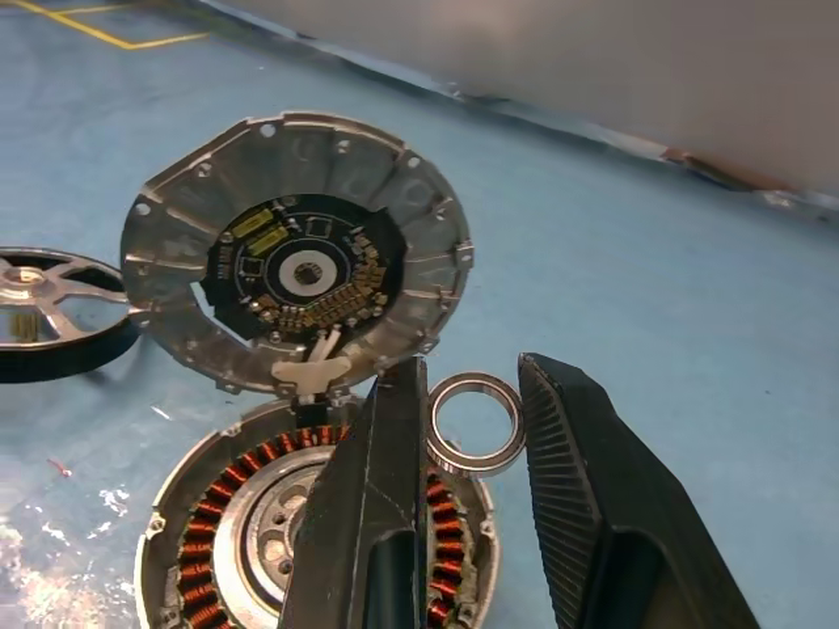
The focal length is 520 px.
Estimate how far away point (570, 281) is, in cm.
30.3
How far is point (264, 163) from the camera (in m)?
0.121
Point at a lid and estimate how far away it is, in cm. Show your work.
Pixel: (298, 256)
Endpoints: (125, 291), (465, 216)
Apparent size = sqrt((465 - 125)^2 + (291 - 216)^2) = 348 px
True size ≈ 9.2 cm
Distance from the camera = focal length * true size / apparent size = 520 * 9.2 / 348 = 13.7 cm
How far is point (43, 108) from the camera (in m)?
0.412
